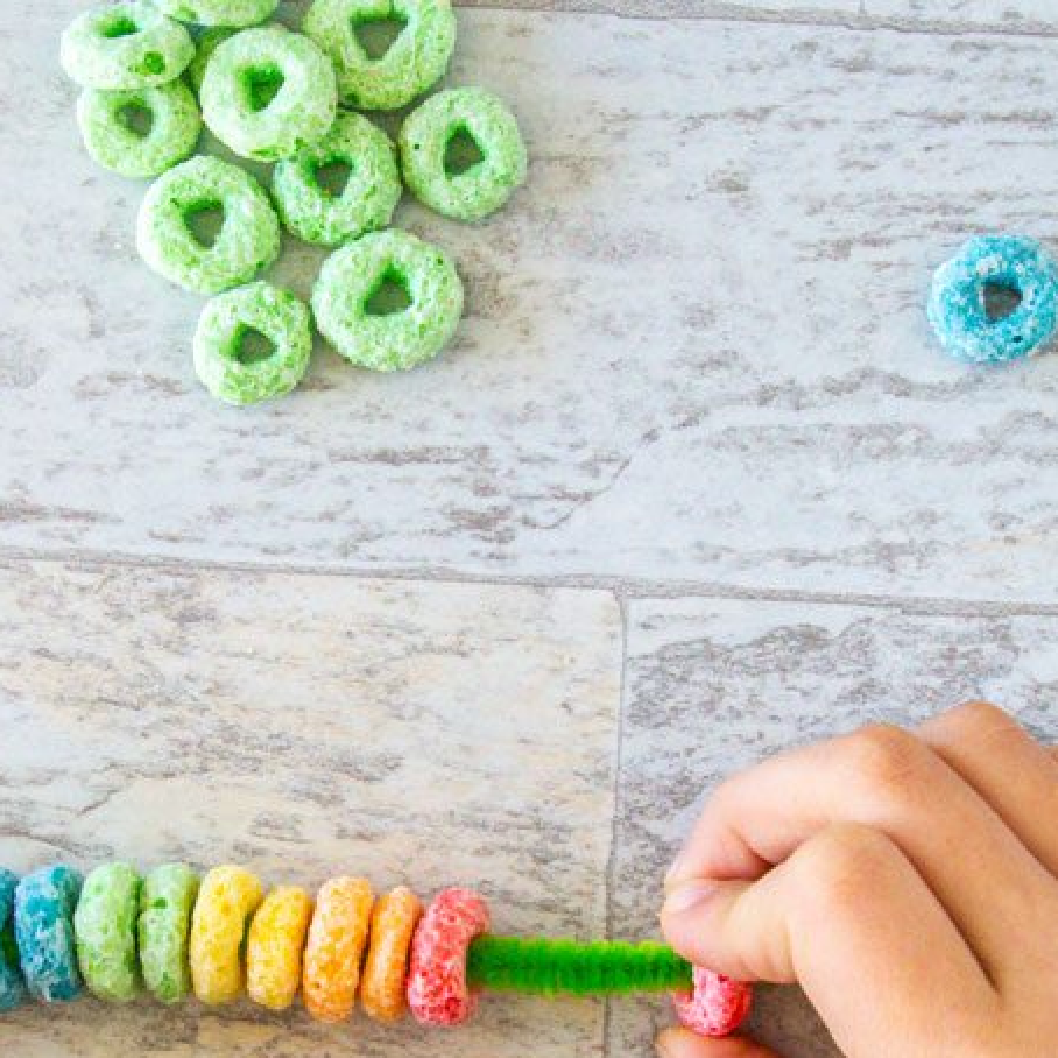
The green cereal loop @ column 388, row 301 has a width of 0.6 inches.
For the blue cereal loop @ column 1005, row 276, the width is 0.5 inches.
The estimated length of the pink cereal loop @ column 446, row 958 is 0.6 inches.
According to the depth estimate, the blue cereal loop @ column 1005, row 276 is 12.9 inches from the camera.
